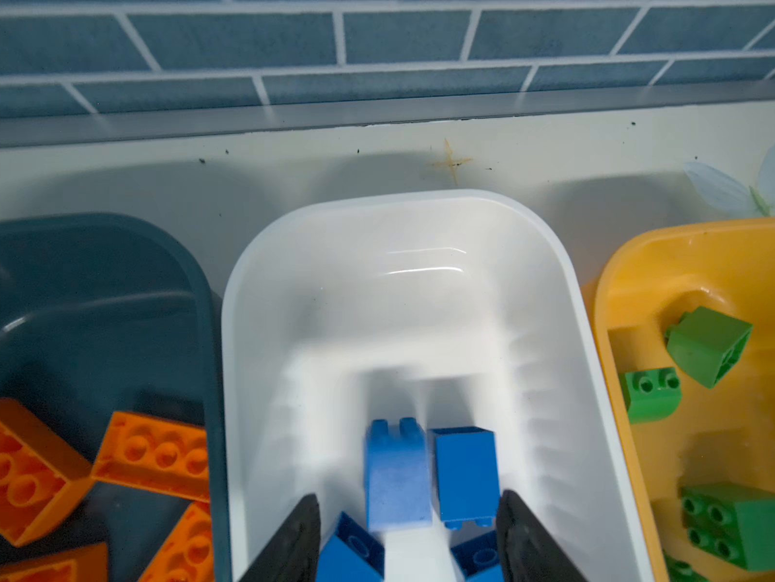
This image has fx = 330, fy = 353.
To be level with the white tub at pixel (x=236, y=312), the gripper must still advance 65 millimeters.
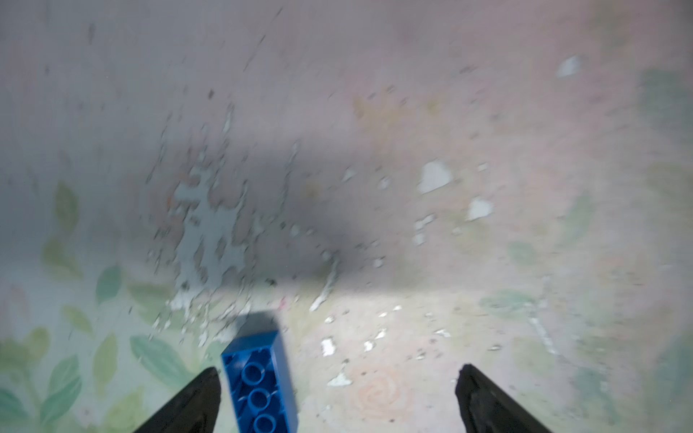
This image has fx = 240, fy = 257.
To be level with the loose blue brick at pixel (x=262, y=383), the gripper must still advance 35 millimeters.
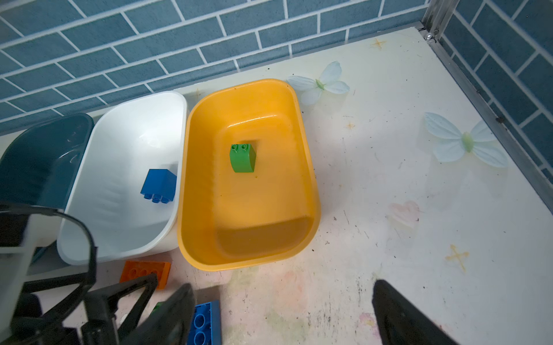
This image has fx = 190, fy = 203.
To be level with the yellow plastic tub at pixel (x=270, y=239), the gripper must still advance 141 millimeters.
